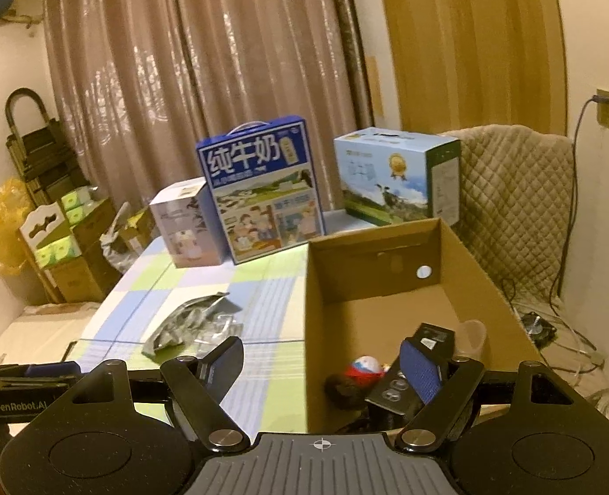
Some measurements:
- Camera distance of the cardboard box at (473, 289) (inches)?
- 15.2 in
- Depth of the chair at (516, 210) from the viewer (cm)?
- 75.1 cm
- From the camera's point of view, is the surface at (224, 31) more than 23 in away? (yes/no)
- yes
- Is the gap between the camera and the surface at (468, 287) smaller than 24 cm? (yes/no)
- no
